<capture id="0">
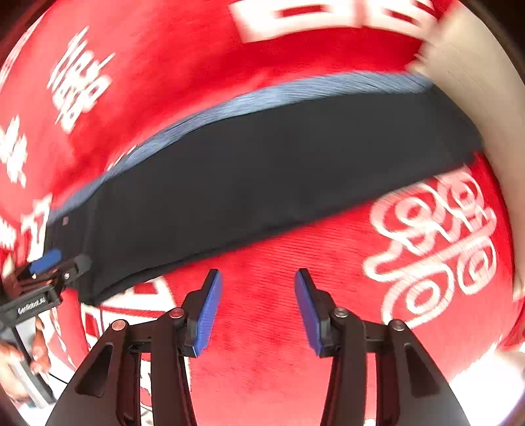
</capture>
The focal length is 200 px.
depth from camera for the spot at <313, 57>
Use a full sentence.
Along the camera's viewing axis, the spot at <313, 57> is 218mm out.
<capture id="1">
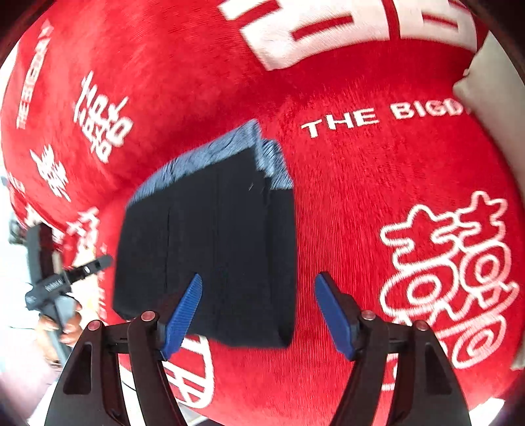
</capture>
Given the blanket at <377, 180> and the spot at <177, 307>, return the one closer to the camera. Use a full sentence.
Depth-wise, of the blanket at <377, 180> and the spot at <177, 307>, the nearer is the spot at <177, 307>.
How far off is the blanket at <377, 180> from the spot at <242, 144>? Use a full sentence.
Measured point to point, the spot at <242, 144> and the blanket at <377, 180> are 131mm apart.
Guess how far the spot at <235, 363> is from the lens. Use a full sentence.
The range from the camera to the spot at <235, 363> is 190mm.
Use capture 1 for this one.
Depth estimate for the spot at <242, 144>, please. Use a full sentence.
Judging by eye, the spot at <242, 144> is 167mm from the camera.
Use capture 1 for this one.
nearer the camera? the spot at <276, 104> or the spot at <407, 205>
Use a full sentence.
Measured from the camera, the closer of the spot at <276, 104> and the spot at <407, 205> is the spot at <407, 205>.
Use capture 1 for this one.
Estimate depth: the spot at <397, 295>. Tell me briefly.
The spot at <397, 295> sits 135mm from the camera.
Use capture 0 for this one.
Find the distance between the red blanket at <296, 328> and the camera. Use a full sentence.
The red blanket at <296, 328> appears at a camera distance of 143mm.
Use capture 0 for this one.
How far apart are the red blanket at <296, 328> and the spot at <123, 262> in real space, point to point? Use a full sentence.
Taking depth into account, the red blanket at <296, 328> and the spot at <123, 262> are 202mm apart.
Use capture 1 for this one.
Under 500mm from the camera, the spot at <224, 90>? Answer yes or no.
yes
